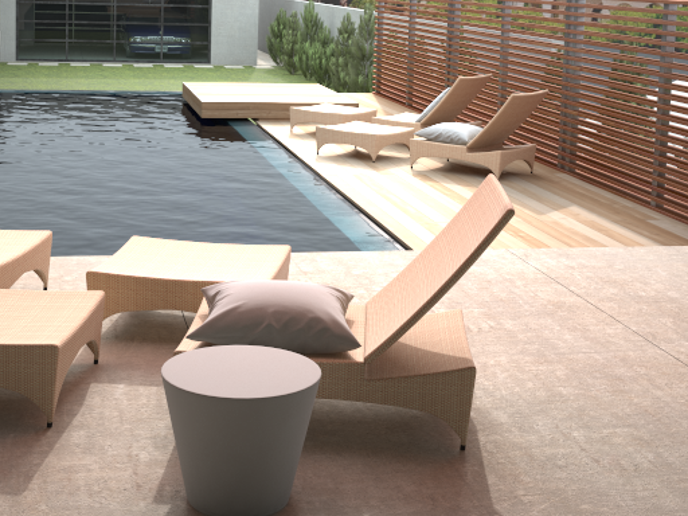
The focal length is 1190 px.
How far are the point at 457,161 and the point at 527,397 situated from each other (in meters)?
7.66

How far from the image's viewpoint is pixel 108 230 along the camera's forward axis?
8.50 metres

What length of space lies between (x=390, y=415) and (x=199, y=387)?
1.12 metres

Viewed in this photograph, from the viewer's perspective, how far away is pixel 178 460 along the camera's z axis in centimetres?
392

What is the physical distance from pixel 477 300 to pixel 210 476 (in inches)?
105

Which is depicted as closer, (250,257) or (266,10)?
(250,257)

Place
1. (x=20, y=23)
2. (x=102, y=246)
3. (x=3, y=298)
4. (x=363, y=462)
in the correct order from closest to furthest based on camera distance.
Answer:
1. (x=363, y=462)
2. (x=3, y=298)
3. (x=102, y=246)
4. (x=20, y=23)

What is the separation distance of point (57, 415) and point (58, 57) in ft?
91.6

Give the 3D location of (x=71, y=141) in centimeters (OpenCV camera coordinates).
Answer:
(-291, -124, 1256)

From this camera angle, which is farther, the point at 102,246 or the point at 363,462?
the point at 102,246

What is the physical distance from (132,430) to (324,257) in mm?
2661

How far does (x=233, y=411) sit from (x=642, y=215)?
22.8 feet

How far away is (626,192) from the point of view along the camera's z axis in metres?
10.6

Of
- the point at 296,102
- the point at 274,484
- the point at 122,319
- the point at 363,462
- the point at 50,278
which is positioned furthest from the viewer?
the point at 296,102

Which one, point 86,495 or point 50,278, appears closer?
point 86,495

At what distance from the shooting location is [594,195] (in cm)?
1053

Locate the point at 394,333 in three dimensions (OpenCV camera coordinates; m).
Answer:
(0.17, 0.25, 4.00)

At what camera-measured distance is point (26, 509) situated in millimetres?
3529

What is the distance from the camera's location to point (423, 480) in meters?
3.85

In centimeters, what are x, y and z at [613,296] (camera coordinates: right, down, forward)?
(135, 18, 609)

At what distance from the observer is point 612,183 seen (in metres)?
10.7

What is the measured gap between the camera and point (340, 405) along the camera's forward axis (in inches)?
175

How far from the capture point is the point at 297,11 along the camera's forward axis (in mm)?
31474
